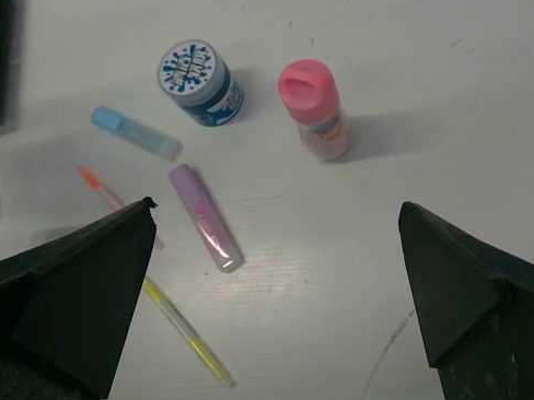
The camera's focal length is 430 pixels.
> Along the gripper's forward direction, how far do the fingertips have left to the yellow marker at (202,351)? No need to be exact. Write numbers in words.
Three centimetres.
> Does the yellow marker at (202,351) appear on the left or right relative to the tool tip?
Left.
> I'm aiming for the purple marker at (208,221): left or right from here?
Left.
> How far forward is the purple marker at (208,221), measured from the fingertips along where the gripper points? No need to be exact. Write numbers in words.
Fourteen centimetres.
